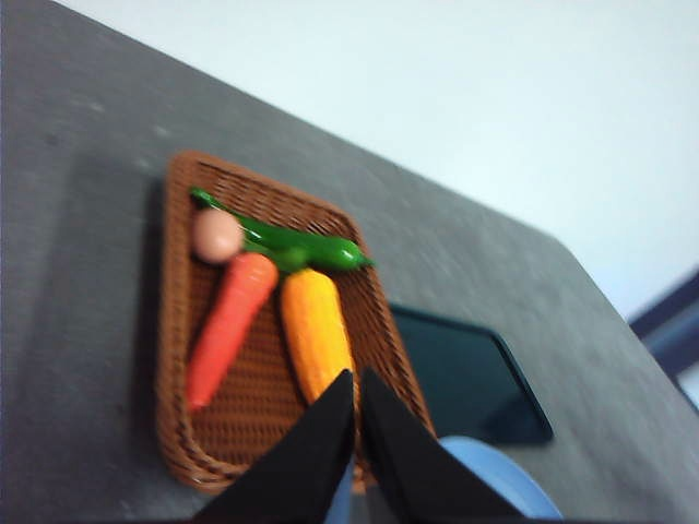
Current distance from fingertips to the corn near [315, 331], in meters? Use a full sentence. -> The separation between the fingertips and the corn near [315, 331] measures 0.260 meters.
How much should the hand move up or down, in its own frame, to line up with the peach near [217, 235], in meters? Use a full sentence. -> In the end effector's frame, the vertical correction needed to align with the peach near [217, 235] is 0.049 meters down.
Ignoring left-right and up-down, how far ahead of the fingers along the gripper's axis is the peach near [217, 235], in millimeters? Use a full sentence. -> To be level with the peach near [217, 235], the gripper must still advance 279 millimeters.
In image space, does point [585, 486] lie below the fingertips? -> Yes.
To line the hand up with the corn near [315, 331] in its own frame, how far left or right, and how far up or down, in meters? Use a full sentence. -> Aligning the claw with the corn near [315, 331] in the end effector's frame takes 0.034 meters to the left and 0.112 meters down.
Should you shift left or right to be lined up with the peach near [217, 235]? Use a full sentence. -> In the photo, the peach near [217, 235] is found to the left of the gripper.
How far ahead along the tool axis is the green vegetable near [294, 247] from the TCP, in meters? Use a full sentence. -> The approach-axis offset between the TCP and the green vegetable near [294, 247] is 0.321 meters.
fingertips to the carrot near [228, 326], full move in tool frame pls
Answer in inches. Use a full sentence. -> Using the gripper's own axes, the move from the fingertips to the carrot near [228, 326] is 3.6 inches to the left, 3.7 inches down and 8.1 inches forward.
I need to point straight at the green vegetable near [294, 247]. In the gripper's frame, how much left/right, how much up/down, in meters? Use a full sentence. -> The alignment correction needed for the green vegetable near [294, 247] in gripper coordinates is 0.059 meters to the left and 0.073 meters down.
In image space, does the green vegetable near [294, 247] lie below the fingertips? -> No.
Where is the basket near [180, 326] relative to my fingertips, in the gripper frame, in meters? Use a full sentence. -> Using the gripper's own axes, the move from the fingertips to the basket near [180, 326] is 0.107 meters to the left, 0.069 meters down and 0.159 meters forward.
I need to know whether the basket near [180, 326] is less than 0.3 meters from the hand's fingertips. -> yes
